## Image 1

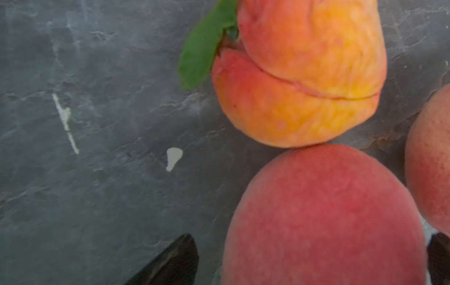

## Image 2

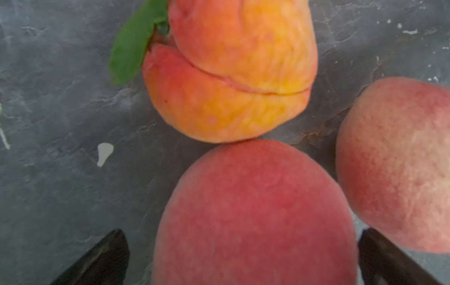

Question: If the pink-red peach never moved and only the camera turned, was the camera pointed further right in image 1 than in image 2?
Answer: no

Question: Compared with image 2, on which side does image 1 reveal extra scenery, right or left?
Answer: left

